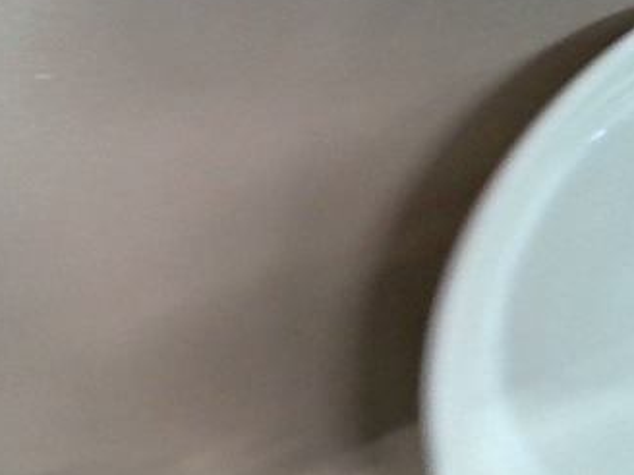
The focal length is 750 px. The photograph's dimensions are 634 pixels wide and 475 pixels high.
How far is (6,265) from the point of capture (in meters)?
0.179

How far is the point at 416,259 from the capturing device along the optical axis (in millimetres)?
199

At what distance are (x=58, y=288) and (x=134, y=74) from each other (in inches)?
2.21

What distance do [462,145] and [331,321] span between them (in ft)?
0.185

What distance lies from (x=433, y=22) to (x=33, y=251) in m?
0.111

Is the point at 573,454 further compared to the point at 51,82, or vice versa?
the point at 573,454

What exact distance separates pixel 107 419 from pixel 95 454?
1.1 centimetres

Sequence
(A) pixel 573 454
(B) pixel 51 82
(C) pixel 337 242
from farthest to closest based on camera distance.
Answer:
(A) pixel 573 454 > (C) pixel 337 242 > (B) pixel 51 82

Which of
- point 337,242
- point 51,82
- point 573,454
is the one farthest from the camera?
point 573,454

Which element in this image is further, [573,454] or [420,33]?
[573,454]

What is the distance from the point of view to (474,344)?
193 mm

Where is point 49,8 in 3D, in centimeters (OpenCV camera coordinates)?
(-5.9, -5.1, 16.5)

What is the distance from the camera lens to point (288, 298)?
0.641 feet

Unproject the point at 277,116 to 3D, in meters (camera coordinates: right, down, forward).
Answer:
(-0.010, -0.029, 0.182)

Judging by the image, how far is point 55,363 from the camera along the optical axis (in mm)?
189

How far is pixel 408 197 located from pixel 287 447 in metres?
0.077

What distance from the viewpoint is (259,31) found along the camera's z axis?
17.5 centimetres

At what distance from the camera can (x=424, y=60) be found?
18.4cm

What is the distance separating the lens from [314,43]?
17.9 cm

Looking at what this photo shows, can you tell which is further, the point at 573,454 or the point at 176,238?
the point at 573,454

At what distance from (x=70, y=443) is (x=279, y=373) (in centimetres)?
6.0

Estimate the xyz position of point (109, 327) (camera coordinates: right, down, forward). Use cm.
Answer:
(-5.3, 2.3, 18.8)

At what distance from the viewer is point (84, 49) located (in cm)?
16.9
